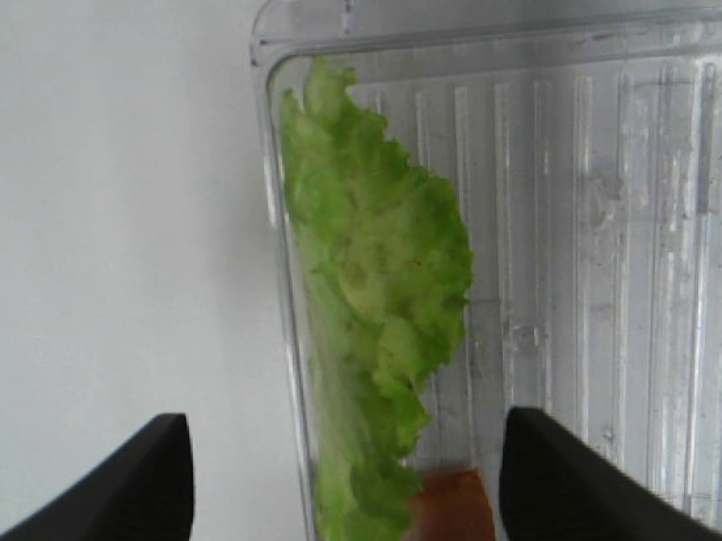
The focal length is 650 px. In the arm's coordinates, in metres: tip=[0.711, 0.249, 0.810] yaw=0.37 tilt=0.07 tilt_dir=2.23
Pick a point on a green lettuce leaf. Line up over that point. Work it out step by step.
Green lettuce leaf: at (380, 233)
Where the gripper would land: (343, 447)
Gap right in the image: about 0.009 m
Gap up in the image: about 0.029 m
Image right, in the arm's axes = (cos(yaw), sin(yaw)) = (cos(0.37), sin(0.37)) = (0.932, 0.362)
Image up, in the arm's axes = (-sin(yaw), cos(yaw)) = (-0.362, 0.932)
Move = gap right * image right + gap up * image up = 0.009 * (0.932, 0.362) + 0.029 * (-0.362, 0.932) = (-0.002, 0.030) m
Target = tip + move = (0.711, 0.249) + (-0.002, 0.030) = (0.709, 0.279) m
Length of the move = sqrt((-0.002)^2 + 0.030^2) = 0.030 m
Lined up already (within 0.02 m)? 0.030 >= 0.02, so no
